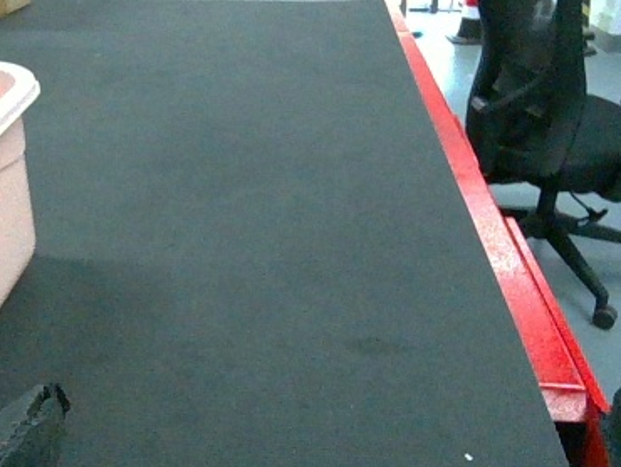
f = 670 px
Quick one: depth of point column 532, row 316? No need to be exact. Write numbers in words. Forty-nine centimetres
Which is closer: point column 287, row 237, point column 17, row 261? Point column 17, row 261
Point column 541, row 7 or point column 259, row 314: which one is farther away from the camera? Point column 541, row 7
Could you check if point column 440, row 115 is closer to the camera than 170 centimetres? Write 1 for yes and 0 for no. 1
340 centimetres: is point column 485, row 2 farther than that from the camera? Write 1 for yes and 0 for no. 0
